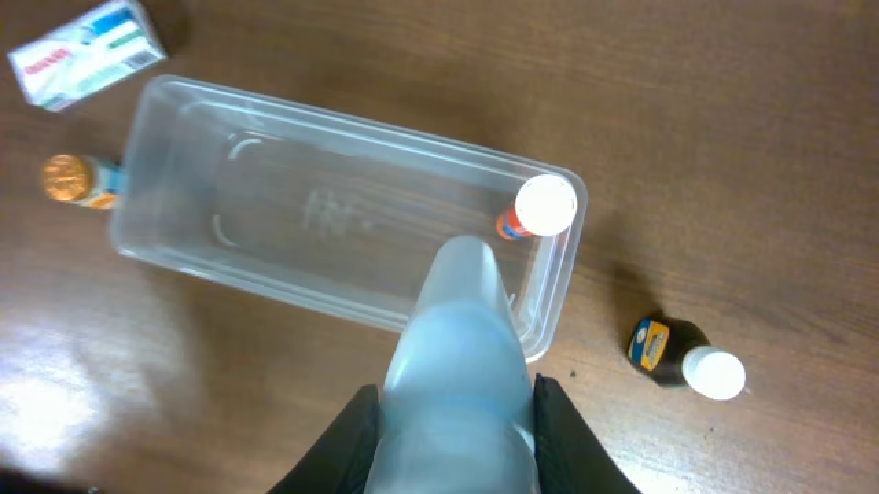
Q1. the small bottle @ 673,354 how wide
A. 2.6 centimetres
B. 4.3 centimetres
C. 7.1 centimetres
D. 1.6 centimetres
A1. B.

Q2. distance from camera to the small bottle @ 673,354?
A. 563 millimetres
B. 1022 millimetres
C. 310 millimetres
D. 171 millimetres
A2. C.

